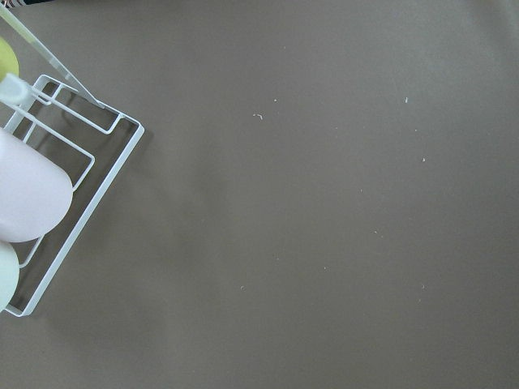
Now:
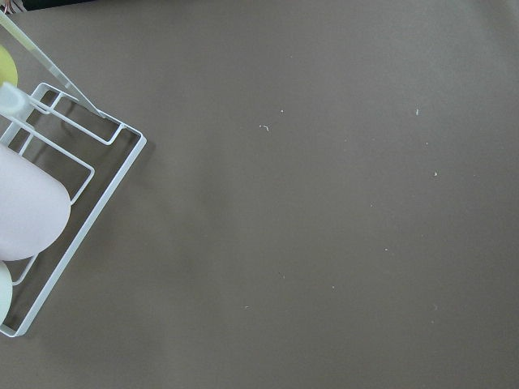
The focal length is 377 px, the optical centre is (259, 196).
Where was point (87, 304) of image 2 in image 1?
[89, 286]
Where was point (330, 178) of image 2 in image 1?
[321, 165]
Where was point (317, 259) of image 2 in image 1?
[309, 242]
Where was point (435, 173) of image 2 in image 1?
[423, 159]
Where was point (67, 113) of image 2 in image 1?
[68, 104]
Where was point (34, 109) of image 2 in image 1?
[35, 100]
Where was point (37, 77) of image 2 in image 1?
[38, 69]
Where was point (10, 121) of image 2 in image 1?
[13, 111]
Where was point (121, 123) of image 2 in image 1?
[119, 113]
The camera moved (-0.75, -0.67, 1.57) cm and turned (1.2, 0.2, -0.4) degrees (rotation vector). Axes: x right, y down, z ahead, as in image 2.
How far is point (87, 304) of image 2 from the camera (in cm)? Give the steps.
Same point in image 1: (89, 286)
Lens distortion: small
With the camera's turn undone = (89, 286) rotated by (-1.2, -0.2, 0.4) degrees = (86, 293)
Shift in y = 293 − 304 = -11 px
Pixels from centre = 293 − 196 = 97 px
Depth = (focal length × move down − pixels from centre × move ahead) ÷ shift = (377 × (-0.67) − 97 × 1.57) ÷ (-11) = (-252.59 − 152.29) ÷ (-11) = -404.88 ÷ (-11) = 36.8 cm
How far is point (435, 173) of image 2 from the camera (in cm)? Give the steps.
Same point in image 1: (423, 159)
Lens distortion: small
With the camera's turn undone = (423, 159) rotated by (-1.2, -0.2, 0.4) degrees = (421, 168)
Shift in x = 421 − 435 = -14 px
Pixels from centre = 421 − 259 = 162 px
Depth = (focal length × move right − pixels from centre × move ahead) ÷ shift = (377 × (-0.75) − 162 × 1.57) ÷ (-14) = (-282.75 − 254.34) ÷ (-14) = -537.09 ÷ (-14) = 38.4 cm
